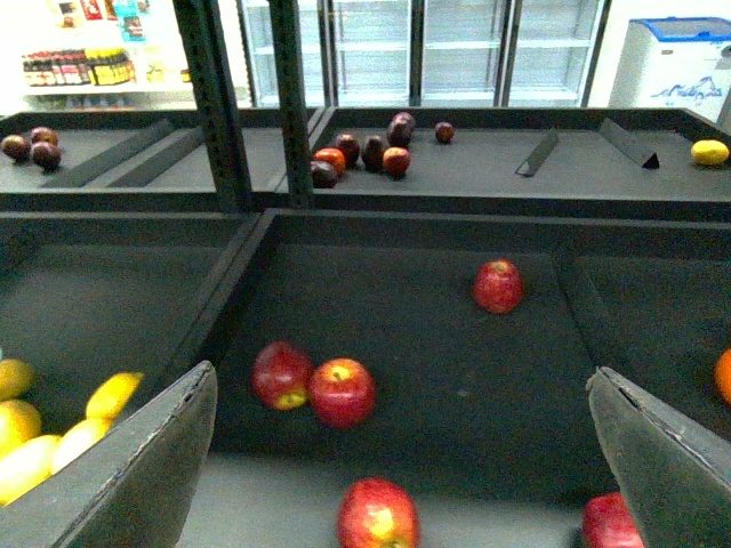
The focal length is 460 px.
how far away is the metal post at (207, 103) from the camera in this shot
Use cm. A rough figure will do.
About 83cm.
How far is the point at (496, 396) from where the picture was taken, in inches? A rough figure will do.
About 24in.
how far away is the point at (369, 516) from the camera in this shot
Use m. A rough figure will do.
About 0.42m.
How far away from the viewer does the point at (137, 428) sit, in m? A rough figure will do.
About 0.08m.
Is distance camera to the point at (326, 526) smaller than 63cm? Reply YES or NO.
YES.
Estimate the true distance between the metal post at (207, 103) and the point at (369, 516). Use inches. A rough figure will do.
About 29in.
